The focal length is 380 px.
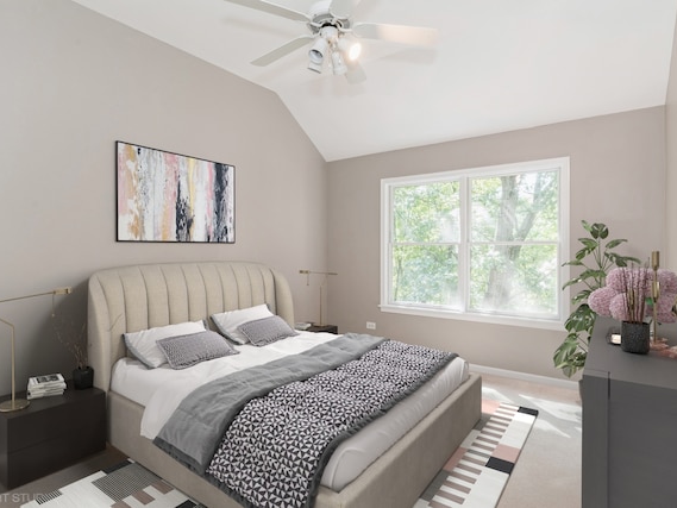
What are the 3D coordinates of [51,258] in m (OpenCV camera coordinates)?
(-2.11, 0.04, 2.88)

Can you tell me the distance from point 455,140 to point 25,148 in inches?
157

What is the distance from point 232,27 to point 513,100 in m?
2.67

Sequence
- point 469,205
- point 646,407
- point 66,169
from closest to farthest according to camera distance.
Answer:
1. point 646,407
2. point 66,169
3. point 469,205

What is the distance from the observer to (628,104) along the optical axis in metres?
3.39

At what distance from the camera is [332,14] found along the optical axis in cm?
228

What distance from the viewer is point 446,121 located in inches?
165

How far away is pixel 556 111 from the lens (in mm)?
3673

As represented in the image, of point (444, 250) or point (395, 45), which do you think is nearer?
point (395, 45)

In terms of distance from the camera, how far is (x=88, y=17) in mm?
3040

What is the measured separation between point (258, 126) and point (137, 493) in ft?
11.8

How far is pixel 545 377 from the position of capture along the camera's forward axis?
3895mm

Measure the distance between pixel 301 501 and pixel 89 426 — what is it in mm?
1771

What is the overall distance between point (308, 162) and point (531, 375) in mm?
3684

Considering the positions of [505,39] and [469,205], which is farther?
[469,205]

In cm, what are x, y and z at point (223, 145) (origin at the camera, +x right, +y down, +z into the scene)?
(-121, -114, 407)

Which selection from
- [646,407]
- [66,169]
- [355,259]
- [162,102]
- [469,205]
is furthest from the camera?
[355,259]

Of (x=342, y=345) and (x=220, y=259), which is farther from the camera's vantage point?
(x=220, y=259)

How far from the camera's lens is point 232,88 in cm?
413

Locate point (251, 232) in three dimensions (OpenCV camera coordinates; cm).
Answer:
(-98, -24, 438)

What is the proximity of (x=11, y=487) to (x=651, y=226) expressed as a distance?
504 cm

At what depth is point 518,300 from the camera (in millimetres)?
4157

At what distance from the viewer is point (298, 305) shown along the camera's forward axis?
503cm
